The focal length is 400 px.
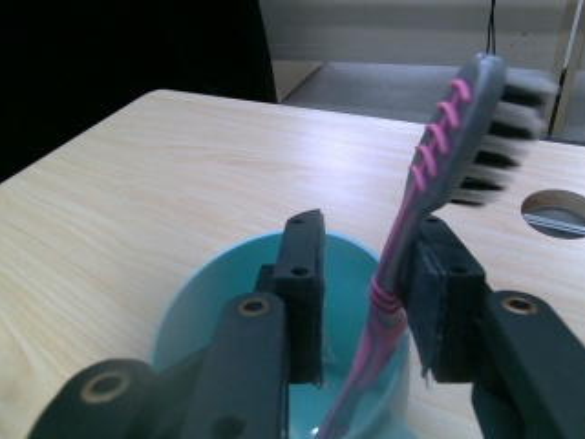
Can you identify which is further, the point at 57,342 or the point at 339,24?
the point at 339,24

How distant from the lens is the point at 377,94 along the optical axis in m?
1.74

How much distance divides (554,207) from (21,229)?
479 mm

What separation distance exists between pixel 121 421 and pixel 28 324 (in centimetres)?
31.4

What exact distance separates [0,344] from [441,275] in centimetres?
33.7

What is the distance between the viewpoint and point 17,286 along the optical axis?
1.136 ft

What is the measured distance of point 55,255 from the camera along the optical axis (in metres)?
0.36

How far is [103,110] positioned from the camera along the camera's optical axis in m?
1.15

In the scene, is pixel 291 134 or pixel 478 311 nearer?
pixel 478 311

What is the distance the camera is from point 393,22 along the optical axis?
4.392ft

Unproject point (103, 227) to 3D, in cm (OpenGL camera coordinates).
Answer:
(-17.1, -0.7, -37.8)

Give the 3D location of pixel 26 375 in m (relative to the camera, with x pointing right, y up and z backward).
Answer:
(-0.173, -0.102, -0.274)

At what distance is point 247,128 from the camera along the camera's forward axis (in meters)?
0.45

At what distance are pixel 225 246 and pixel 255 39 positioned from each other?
113.0cm

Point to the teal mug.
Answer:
(214, 302)

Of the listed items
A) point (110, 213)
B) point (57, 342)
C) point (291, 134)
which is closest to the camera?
point (57, 342)

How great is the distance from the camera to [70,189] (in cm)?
44.6

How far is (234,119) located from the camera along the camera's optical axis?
0.48m
